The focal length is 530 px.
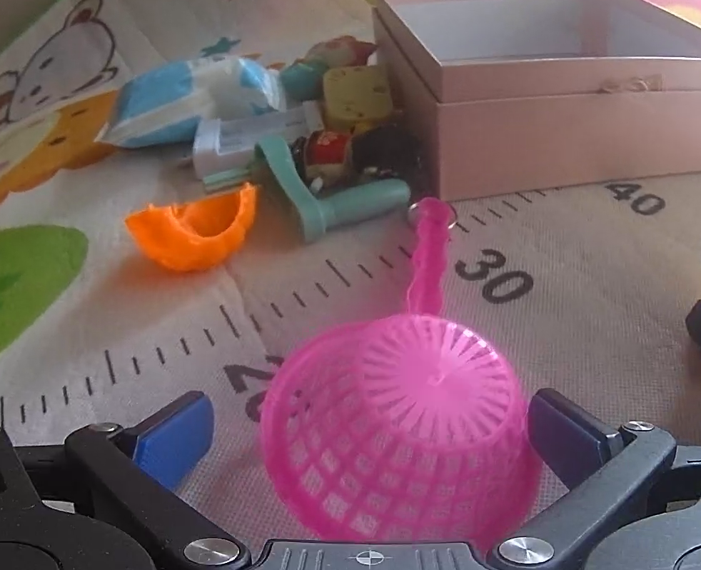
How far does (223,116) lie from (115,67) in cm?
35.2

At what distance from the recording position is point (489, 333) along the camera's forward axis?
7.38 inches

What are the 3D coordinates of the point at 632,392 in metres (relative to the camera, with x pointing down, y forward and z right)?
(0.037, 0.159, 0.094)

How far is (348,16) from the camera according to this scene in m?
0.498

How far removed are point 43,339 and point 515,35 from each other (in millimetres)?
383

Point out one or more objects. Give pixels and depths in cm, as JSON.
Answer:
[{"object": "blue-white packet", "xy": [195, 103], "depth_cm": 30.0}, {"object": "pink open box", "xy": [595, 131], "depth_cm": 22.7}, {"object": "teal toy", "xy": [338, 213], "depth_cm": 23.4}, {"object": "orange peel-shaped toy", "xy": [192, 231], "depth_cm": 21.9}, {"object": "pink plastic strainer", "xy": [402, 424], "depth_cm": 12.2}]

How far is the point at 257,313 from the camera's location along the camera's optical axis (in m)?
0.207

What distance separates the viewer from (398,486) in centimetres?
11.7

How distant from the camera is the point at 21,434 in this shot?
6.49 inches

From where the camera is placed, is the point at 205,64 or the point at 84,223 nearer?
the point at 84,223

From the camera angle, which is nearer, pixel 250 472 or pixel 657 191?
pixel 250 472

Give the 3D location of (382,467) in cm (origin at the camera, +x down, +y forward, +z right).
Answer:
(4.2, 11.9, 0.7)

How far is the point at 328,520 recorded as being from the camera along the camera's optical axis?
11.7cm

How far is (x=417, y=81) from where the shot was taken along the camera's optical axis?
249 mm

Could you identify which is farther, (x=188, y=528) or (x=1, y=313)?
(x=1, y=313)

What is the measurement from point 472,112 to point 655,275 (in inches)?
4.13

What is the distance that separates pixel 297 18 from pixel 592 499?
54.6 centimetres

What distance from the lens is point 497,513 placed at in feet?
0.381
